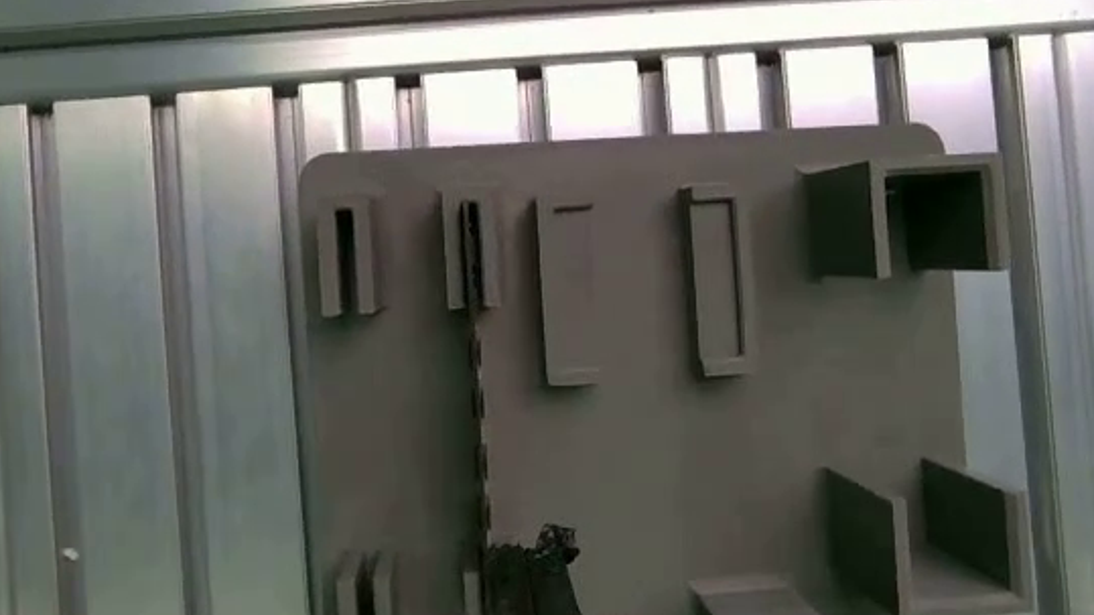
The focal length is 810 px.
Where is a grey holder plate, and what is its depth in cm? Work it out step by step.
Position in the image: (697, 394)
Opposite edges: (305, 447), (961, 415)
Span in the image = sqrt((961 - 305)**2 + (447 - 415)**2) = 657 px
Real span ~ 21.0 cm
Distance = focal length * real span / span in the image = 810 * 21.0 / 657 = 25.9 cm
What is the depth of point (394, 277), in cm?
25.3
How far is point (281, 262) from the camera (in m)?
0.258
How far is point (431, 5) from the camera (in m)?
0.261
